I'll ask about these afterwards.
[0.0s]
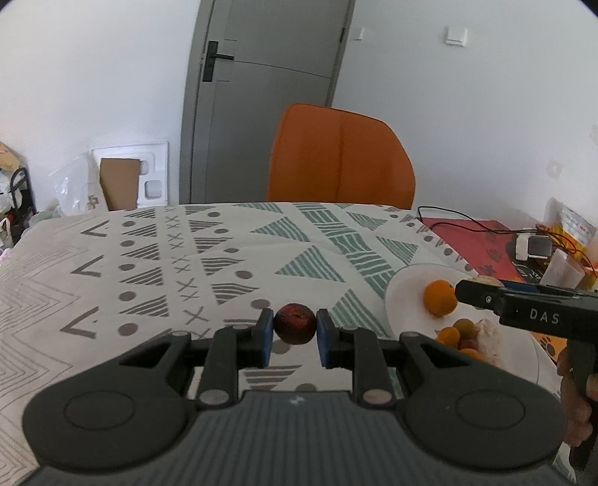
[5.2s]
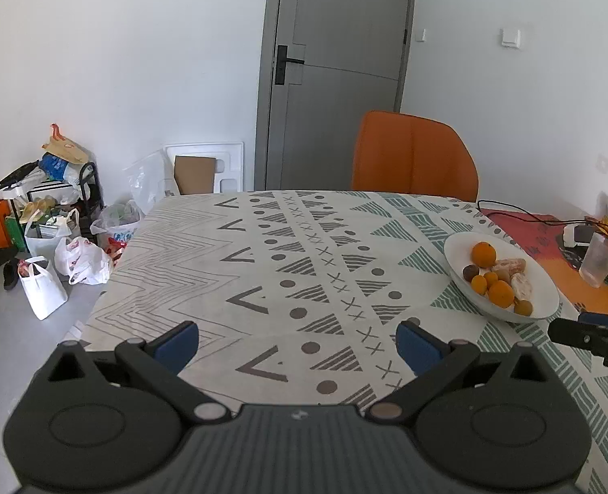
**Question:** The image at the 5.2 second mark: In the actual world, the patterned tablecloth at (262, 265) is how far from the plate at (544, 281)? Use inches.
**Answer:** The direct distance between the patterned tablecloth at (262, 265) and the plate at (544, 281) works out to 17.1 inches.

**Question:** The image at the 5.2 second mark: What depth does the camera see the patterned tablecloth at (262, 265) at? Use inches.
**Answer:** The image puts the patterned tablecloth at (262, 265) at a depth of 14.7 inches.

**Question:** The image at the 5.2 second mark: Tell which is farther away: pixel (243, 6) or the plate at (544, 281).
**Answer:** When pixel (243, 6) and the plate at (544, 281) are compared by camera distance, the farther is pixel (243, 6).

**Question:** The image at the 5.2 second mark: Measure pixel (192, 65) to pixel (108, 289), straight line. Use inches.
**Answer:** Measured point to point, pixel (192, 65) and pixel (108, 289) are 59.5 inches apart.

